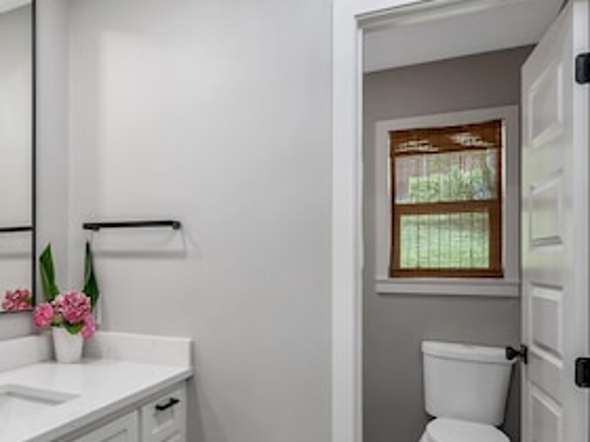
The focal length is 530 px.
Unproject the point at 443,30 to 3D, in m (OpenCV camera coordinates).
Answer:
(0.64, -0.90, 2.89)

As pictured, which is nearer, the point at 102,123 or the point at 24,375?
the point at 24,375

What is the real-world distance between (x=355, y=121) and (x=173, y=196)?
0.68 metres

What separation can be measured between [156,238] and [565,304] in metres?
1.32

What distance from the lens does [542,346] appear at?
6.80 feet

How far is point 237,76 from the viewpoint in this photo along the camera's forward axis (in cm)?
194

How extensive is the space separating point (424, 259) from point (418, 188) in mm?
415

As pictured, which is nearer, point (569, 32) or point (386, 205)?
point (569, 32)

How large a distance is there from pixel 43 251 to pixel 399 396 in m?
2.21

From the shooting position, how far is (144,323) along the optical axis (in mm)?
1961

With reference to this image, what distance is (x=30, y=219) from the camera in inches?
72.5

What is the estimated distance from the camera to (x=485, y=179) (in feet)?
10.8

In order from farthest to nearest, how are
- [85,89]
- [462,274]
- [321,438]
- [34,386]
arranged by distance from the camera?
[462,274]
[85,89]
[321,438]
[34,386]

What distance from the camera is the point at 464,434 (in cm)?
264

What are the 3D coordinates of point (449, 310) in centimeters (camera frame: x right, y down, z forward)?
(77, 50, 317)

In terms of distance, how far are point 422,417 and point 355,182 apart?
74.3 inches

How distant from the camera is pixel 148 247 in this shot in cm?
198

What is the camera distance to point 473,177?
3.31 m

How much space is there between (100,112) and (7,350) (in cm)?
102

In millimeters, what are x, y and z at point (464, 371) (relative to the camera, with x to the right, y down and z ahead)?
(792, 777, 2952)

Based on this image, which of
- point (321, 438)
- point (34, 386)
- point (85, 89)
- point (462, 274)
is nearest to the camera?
point (34, 386)

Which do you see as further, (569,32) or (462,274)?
(462,274)

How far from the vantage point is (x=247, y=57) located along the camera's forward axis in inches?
76.2
